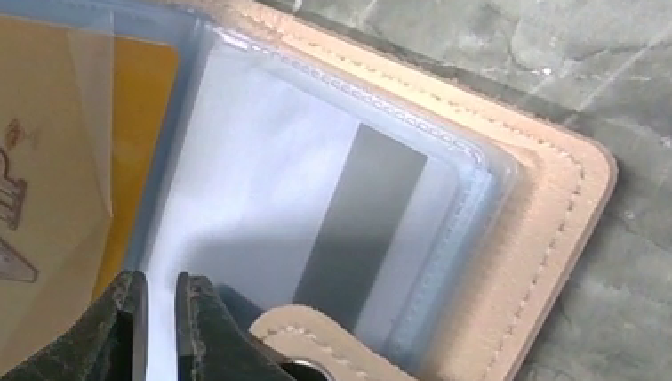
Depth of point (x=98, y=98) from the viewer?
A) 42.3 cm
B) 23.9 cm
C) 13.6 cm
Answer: C)
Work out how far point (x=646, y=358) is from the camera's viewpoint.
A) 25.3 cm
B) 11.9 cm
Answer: B)
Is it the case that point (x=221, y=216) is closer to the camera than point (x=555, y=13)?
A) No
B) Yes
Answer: A)
